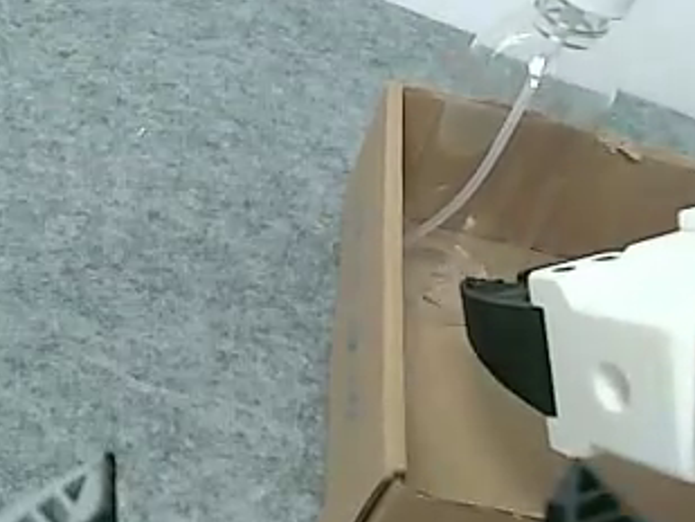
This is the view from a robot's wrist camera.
How far does the surface at (199,7) lie from the point of view of this shot? In cm, please. Round it. Answer in a sentence. Relative to the camera, the surface at (199,7) sits at a depth of 42cm.
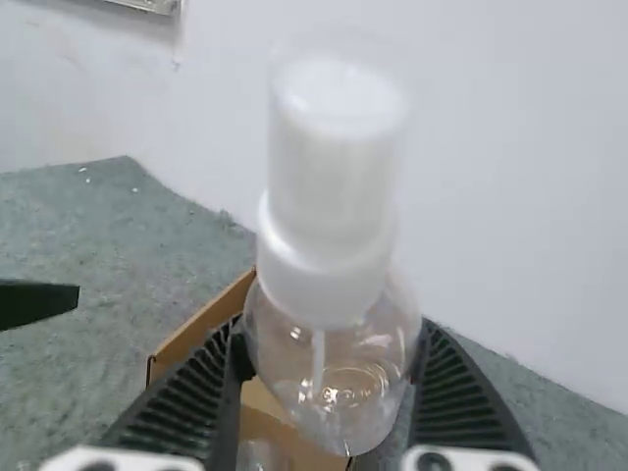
How far does the surface at (512,443) lie from the point of view of this shot? In cm, please. Round it. Answer in a sentence. Relative to the camera, the surface at (512,443) sits at a depth of 8cm.
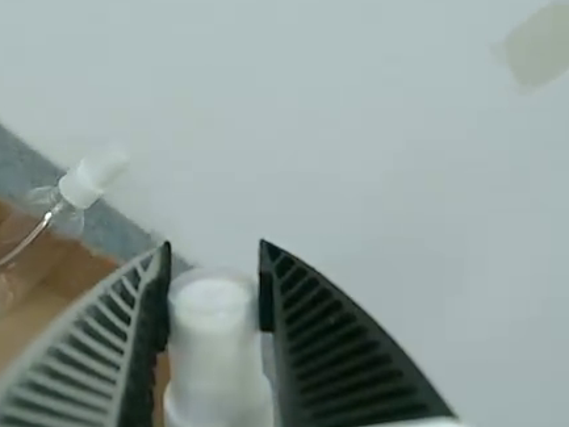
How far does the surface at (82,30) lie from the point of view of this shot? In cm, please. Round it. Answer in a sentence. Relative to the camera, the surface at (82,30) sits at a depth of 53cm.
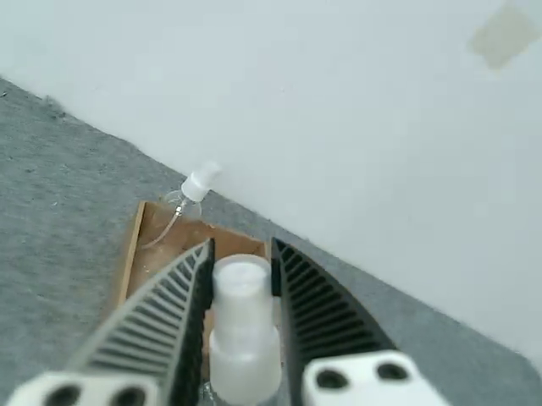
How far does the surface at (128,32) lie from the point of view of this shot? In cm, please. Round it. Answer in a sentence. Relative to the camera, the surface at (128,32) sits at a depth of 48cm.
